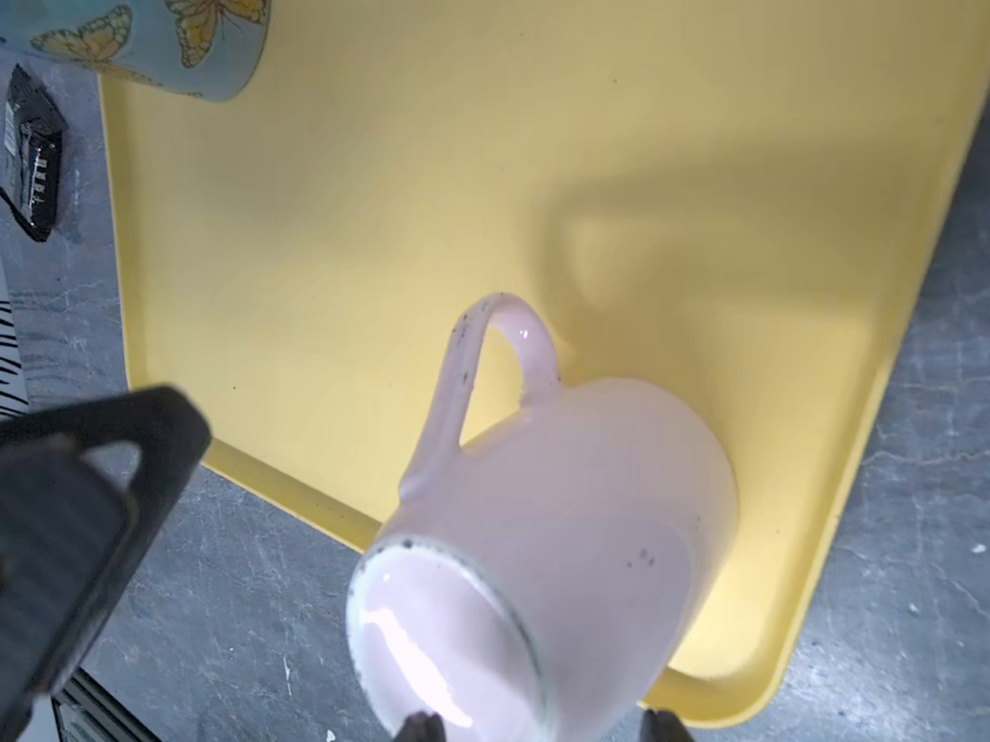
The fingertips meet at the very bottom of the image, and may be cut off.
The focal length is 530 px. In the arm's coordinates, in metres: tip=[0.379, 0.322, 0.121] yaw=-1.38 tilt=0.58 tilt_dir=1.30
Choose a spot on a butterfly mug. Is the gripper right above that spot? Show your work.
Butterfly mug: pixel (163, 25)
Where the gripper would land: (544, 727)
Gap right in the image ~ -0.196 m
Gap up in the image ~ 0.169 m
Image right, in the arm's axes = (cos(yaw), sin(yaw)) = (cos(-1.38), sin(-1.38)) = (0.190, -0.982)
Image up, in the arm's axes = (-sin(yaw), cos(yaw)) = (0.982, 0.190)
Move = gap right * image right + gap up * image up = -0.196 * (0.190, -0.982) + 0.169 * (0.982, 0.190) = (0.129, 0.225) m
Goal = tip + move = (0.379, 0.322) + (0.129, 0.225) = (0.508, 0.547) m
Distance to move = sqrt(0.129**2 + 0.225**2) = 0.259 m
Lined up (within 0.02 m)? 0.259 >= 0.02, so no
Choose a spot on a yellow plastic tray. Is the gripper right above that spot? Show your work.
Yellow plastic tray: pixel (666, 148)
Where the gripper would land: (544, 727)
Gap right in the image ~ -0.013 m (measured in the arm's xy plane; from this camera angle, the point appears right of the landing spot)
Gap up in the image ~ 0.114 m
Image right, in the arm's axes = (cos(yaw), sin(yaw)) = (cos(-1.38), sin(-1.38)) = (0.190, -0.982)
Image up, in the arm's axes = (-sin(yaw), cos(yaw)) = (0.982, 0.190)
Move = gap right * image right + gap up * image up = -0.013 * (0.190, -0.982) + 0.114 * (0.982, 0.190) = (0.109, 0.034) m
Goal = tip + move = (0.379, 0.322) + (0.109, 0.034) = (0.488, 0.356) m
Distance to move = sqrt(0.109**2 + 0.034**2) = 0.114 m
Lined up (within 0.02 m)? 0.114 >= 0.02, so no
